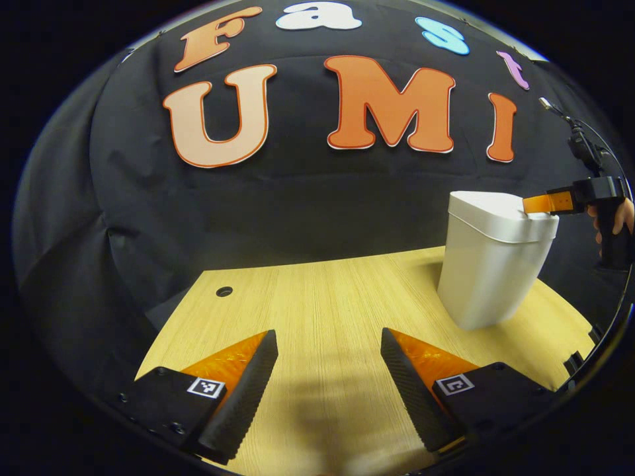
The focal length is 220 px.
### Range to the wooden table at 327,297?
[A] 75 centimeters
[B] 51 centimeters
[B] 51 centimeters

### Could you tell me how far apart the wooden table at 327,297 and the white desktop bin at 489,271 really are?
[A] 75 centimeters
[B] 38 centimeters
[B] 38 centimeters

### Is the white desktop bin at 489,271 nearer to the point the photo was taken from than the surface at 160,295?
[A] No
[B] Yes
[B] Yes

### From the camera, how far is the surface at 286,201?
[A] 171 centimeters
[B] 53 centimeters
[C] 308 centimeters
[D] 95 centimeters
[B] 53 centimeters

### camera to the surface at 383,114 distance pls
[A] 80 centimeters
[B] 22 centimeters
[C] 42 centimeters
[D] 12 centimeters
[C] 42 centimeters

